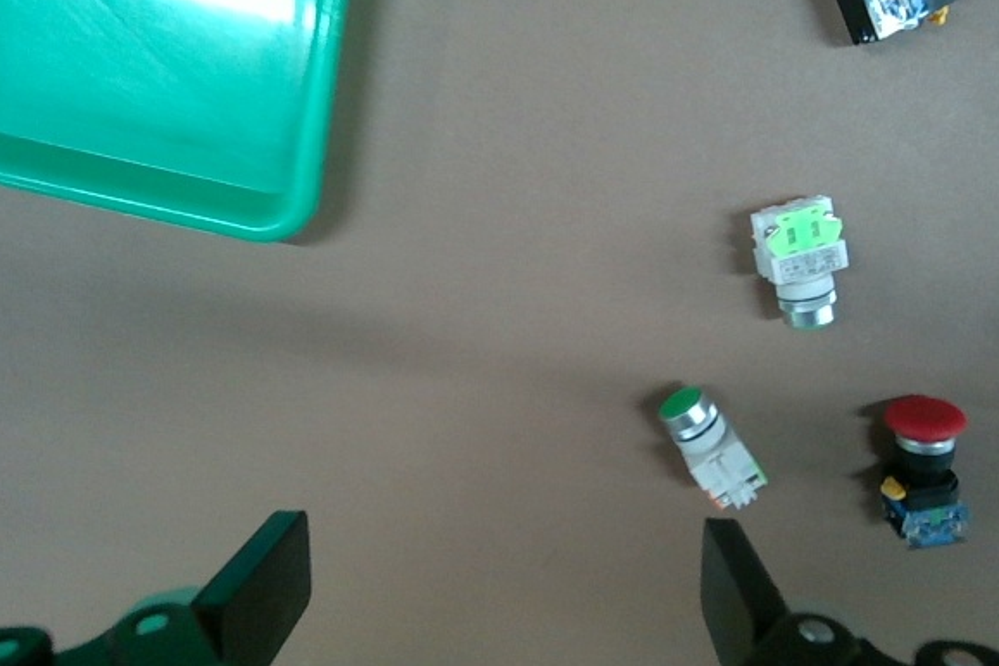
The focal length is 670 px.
In the eye-in-hand camera, the up/down gap between the gripper's aim and the green tray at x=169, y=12 is 18.8 cm up.
The lateral shift required before the jaws line up with the green tray is 17.2 cm left.
